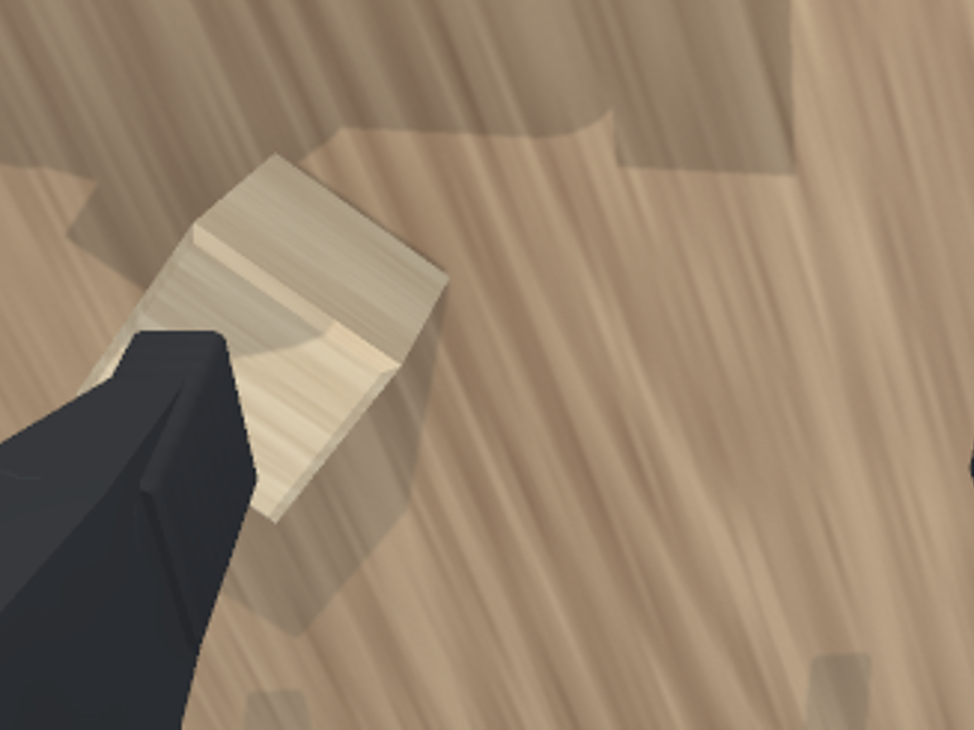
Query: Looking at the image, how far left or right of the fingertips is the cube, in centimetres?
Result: left 3.8 cm
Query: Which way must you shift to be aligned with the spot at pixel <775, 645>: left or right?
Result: right
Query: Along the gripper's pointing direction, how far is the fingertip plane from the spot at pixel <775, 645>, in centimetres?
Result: 3.8 cm
